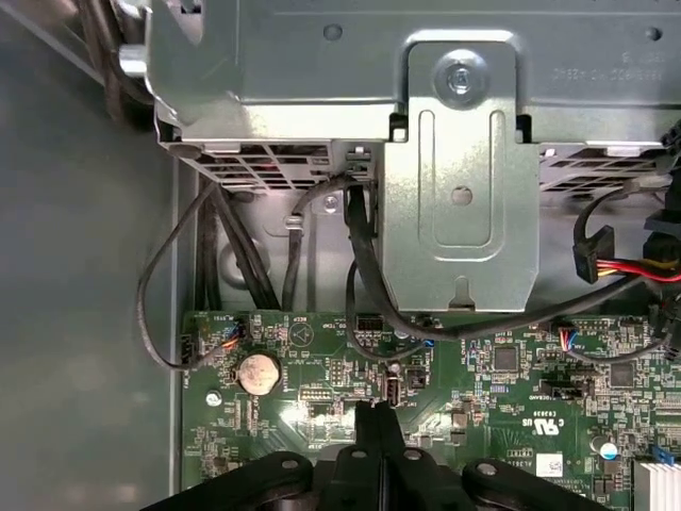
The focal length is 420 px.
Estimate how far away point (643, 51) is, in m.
0.130
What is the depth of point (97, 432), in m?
0.147
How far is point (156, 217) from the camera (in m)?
0.186
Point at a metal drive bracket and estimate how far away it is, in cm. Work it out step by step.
Position in the image: (460, 185)
Edge pixels: (457, 304), (461, 43)
Apparent size = √((461 - 457)² + (304 - 43)²) = 261 px
Actual size ≈ 8.1 cm
Depth = focal length · actual size / apparent size = 420 · 8.1 / 261 = 13.0 cm
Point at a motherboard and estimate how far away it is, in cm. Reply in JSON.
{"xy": [504, 396], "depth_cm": 21.2}
